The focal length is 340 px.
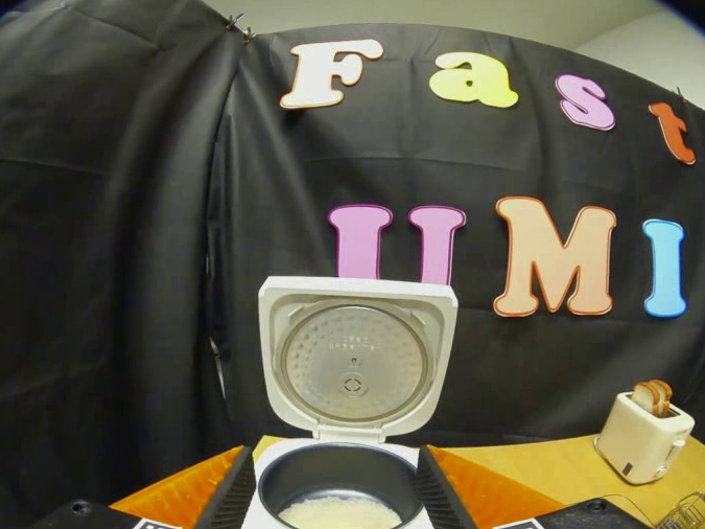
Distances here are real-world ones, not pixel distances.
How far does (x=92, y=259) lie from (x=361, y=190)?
1.961ft

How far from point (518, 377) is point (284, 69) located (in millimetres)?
1134

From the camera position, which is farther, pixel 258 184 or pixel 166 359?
pixel 258 184

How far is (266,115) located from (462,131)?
499mm

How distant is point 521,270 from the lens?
69.5 centimetres

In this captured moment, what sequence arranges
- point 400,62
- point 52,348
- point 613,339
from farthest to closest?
point 400,62 → point 613,339 → point 52,348

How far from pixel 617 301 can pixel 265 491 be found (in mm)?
890

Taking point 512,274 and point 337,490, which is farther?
point 512,274

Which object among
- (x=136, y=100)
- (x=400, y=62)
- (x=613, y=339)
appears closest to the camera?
(x=136, y=100)

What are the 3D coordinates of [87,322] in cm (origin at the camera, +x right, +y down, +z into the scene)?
(-46.8, 9.7, 44.5)

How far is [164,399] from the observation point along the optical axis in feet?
1.943

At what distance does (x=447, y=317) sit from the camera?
1.205ft

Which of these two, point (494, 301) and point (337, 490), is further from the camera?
point (494, 301)

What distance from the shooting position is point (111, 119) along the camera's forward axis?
1.492 ft

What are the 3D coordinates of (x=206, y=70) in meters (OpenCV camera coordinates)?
(-0.368, -0.600, 0.682)

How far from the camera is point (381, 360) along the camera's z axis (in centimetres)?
39.6

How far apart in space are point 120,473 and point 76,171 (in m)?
0.685

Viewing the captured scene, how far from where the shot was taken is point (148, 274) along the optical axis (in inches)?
23.34

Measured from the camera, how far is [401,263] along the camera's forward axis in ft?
2.481

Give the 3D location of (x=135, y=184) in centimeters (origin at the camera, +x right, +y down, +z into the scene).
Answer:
(-42.4, -19.7, 54.7)

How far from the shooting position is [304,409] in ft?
1.371

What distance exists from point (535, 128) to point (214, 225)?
32.80 inches

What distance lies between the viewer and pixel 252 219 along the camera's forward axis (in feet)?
2.458
